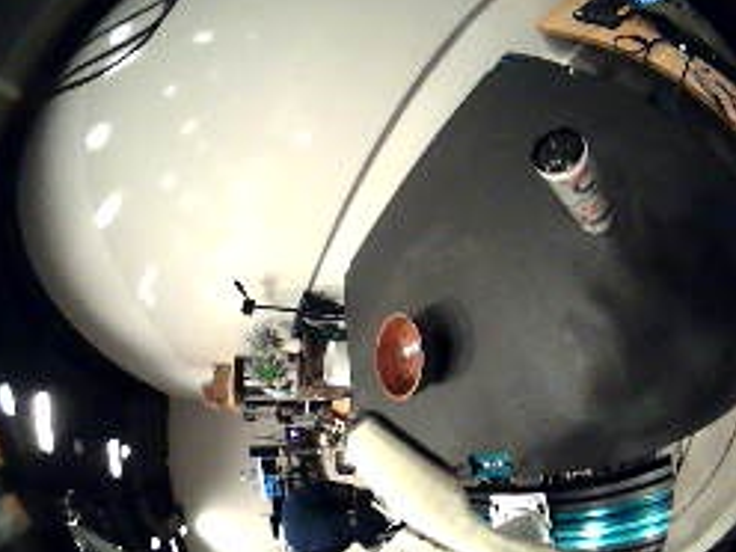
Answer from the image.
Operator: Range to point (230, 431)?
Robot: Point (230, 431) sits about 4.033 m away.
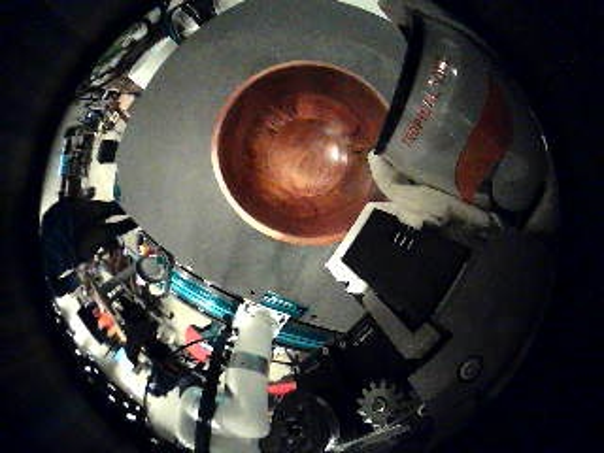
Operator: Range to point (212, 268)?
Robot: Point (212, 268) sits about 0.234 m away.
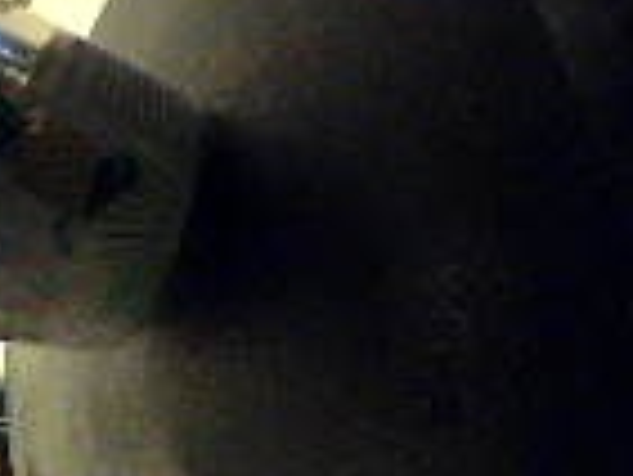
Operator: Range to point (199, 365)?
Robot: Point (199, 365) sits about 0.066 m away.
